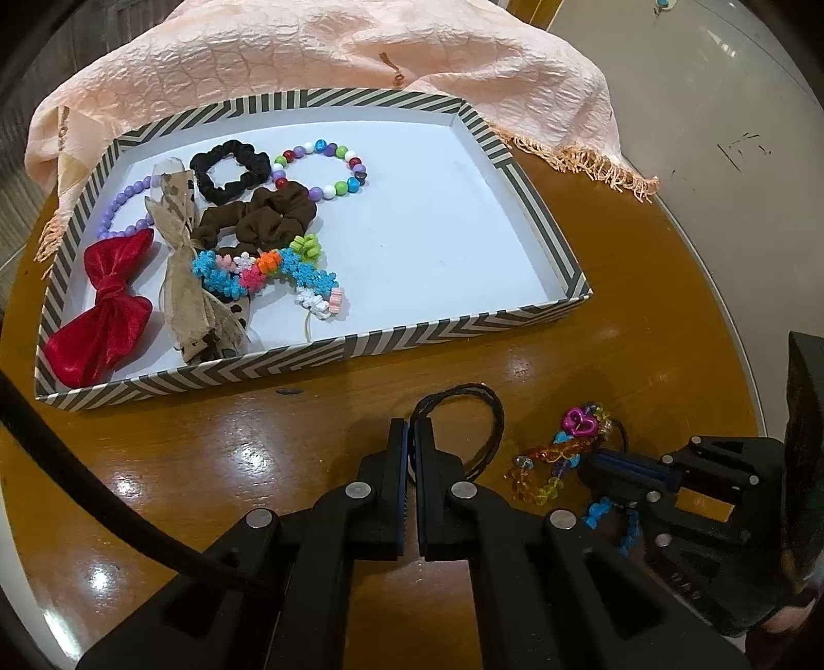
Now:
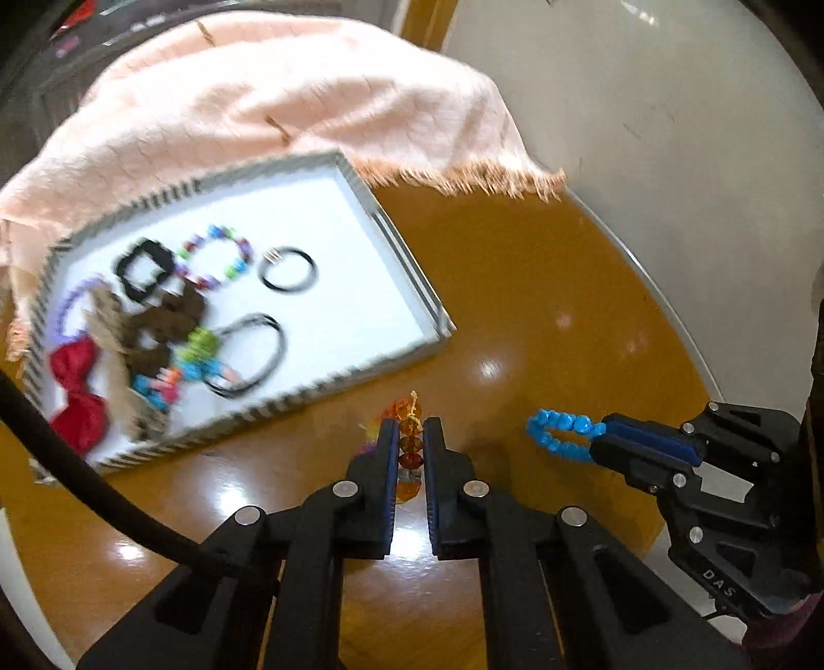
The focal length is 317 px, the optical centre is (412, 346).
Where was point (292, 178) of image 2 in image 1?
[406, 114]
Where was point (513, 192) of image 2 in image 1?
[613, 184]
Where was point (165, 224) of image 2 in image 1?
[258, 133]
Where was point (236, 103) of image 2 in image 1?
[352, 32]
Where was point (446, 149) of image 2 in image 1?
[560, 126]
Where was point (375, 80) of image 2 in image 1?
[505, 43]
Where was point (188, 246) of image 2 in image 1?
[289, 156]
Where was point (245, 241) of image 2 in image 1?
[358, 161]
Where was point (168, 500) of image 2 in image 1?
[217, 443]
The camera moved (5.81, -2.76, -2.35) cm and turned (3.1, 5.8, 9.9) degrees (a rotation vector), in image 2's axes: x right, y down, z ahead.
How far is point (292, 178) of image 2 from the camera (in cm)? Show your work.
Match in image 1: (406, 114)
Lens distortion: too large to triangulate
Estimated depth ≈ 27.2 cm
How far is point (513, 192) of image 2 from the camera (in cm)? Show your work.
Match in image 1: (613, 184)
Lens distortion: too large to triangulate
Estimated depth ≈ 37.9 cm
